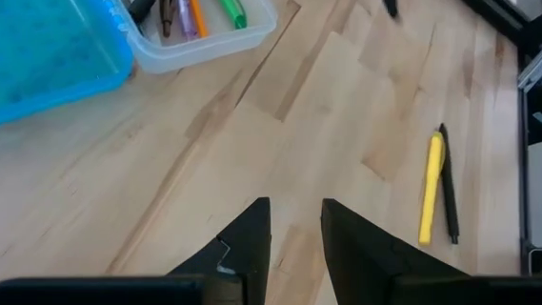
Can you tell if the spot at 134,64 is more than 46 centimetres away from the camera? no
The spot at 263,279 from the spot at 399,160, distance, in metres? 0.288 metres
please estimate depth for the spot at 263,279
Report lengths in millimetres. 84 millimetres
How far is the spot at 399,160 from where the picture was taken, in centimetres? 33.4 centimetres
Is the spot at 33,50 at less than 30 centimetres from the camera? yes
